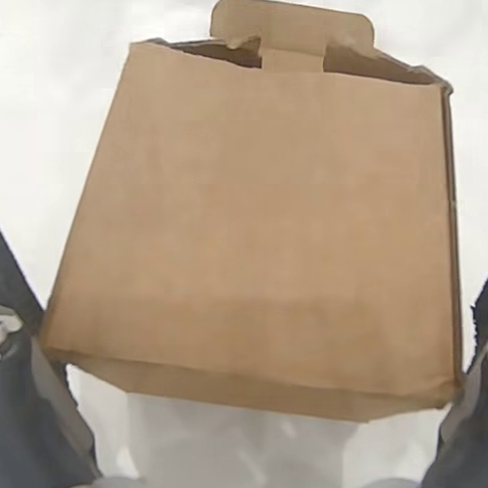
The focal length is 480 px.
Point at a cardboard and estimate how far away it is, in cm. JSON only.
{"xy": [262, 242], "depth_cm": 9.9}
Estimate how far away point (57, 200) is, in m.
0.192
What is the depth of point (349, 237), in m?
0.100
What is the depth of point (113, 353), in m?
0.088
